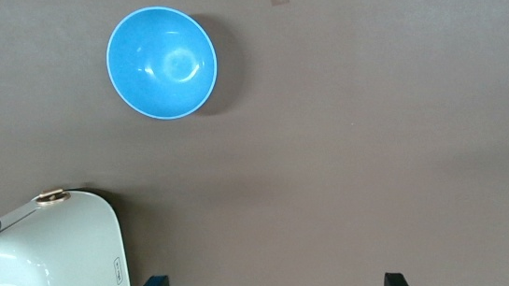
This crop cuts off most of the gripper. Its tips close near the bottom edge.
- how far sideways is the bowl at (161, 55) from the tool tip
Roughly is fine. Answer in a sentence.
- The side-to-side move that centers the gripper on the bowl at (161, 55) is 0.18m to the left.
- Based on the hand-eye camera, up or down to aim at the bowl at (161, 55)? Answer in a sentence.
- In the camera picture, the vertical way to aim at the bowl at (161, 55) is up.
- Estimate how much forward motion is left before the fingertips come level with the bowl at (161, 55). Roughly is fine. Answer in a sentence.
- Along where the gripper points, the separation between its tips and the bowl at (161, 55) is 0.33m.
